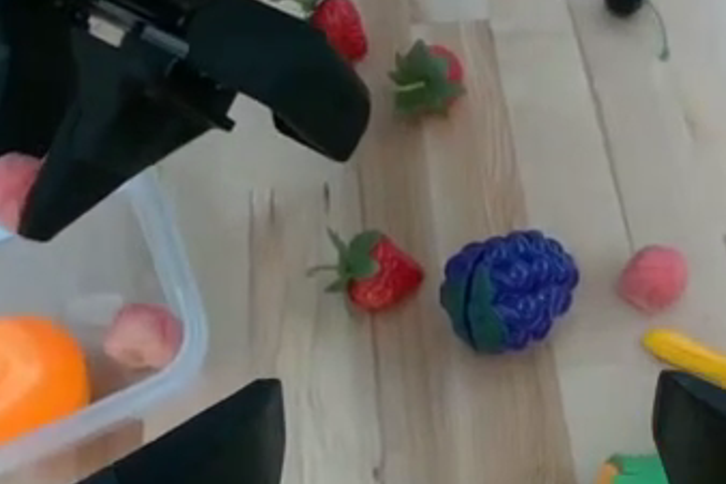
If the toy orange @ (11, 381) were nudged toward the picture's centre line, which way would it travel, right or left?
Answer:
Right
Which direction, right or left as seen in the image, should the small pink ball @ (649, 287) be nudged to get it farther from the toy orange @ (11, 381)?
Answer:
Right
